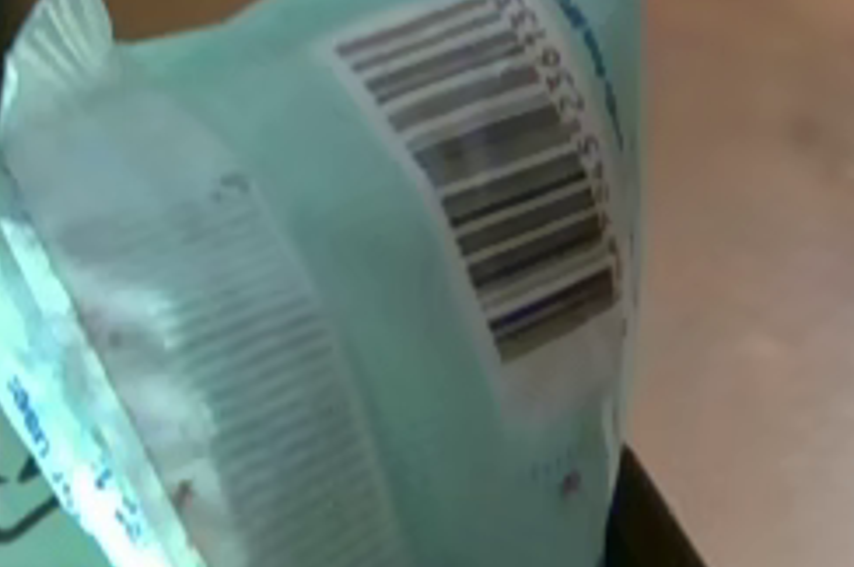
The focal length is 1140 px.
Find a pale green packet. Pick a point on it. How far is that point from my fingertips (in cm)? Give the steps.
Where the fingertips would meet: at (432, 549), depth ≈ 9.5 cm
Pale green packet: at (316, 187), depth ≈ 6.7 cm
Ahead = object depth - fingertip depth = 6.7 - 9.5 = -2.8 cm
Right of the fingertips ≈ -0.7 cm
Down from the fingertips ≈ -3.2 cm
Straight-line distance = √(ahead² + right² + down²) = √((-2.8)² + (-0.7)² + (-3.2)²) = 4.3 cm
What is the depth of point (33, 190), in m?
0.063
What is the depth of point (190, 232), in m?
0.063
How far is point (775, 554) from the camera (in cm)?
17.3
